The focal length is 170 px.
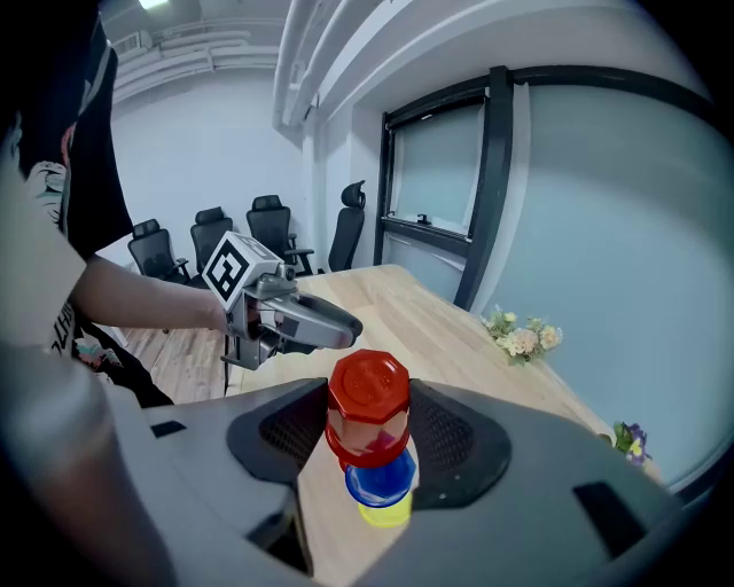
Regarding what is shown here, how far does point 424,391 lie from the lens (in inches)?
3.53

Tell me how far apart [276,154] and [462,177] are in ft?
6.572

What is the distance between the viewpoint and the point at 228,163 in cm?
133.3

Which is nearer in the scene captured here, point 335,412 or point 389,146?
point 335,412

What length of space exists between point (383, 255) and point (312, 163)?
3.905 feet

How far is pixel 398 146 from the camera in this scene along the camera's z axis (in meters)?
1.065

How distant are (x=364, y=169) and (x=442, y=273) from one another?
974mm

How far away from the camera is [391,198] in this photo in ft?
4.226

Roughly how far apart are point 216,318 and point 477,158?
1.122 m

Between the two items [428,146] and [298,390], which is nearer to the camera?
[298,390]

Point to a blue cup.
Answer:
(377, 480)

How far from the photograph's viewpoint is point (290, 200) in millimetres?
1851

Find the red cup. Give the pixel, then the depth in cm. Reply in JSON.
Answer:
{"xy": [368, 401], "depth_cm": 9.6}

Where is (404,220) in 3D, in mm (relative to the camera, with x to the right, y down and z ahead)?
(263, -540, 1192)

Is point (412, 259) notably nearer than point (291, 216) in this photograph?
Yes

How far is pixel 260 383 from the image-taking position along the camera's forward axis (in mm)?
304

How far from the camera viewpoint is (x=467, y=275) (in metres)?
0.796

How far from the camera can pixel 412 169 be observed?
104.7 centimetres

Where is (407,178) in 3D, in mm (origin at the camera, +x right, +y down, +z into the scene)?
(289, -854, 1113)
